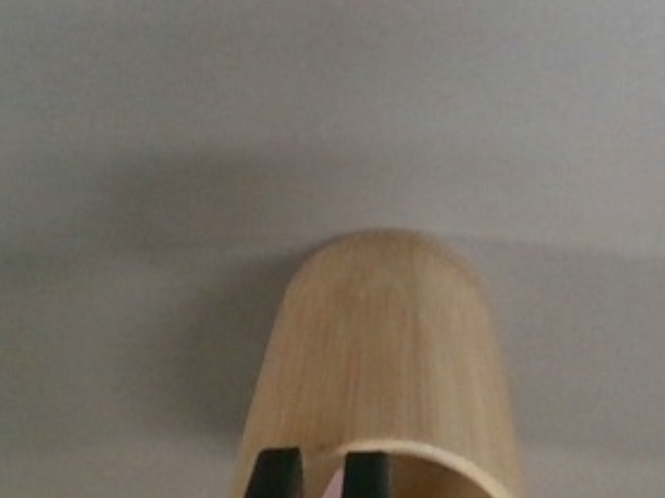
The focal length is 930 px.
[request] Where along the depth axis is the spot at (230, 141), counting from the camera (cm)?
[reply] 31.9 cm, roughly.
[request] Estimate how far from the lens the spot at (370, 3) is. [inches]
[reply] Around 11.6 in.
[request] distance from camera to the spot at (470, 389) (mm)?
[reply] I'd estimate 260 mm.
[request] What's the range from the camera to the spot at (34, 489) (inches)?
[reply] Its depth is about 15.3 in.
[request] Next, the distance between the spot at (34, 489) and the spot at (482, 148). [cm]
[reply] approx 22.9 cm
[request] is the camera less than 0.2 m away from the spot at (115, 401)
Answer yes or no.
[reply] No.
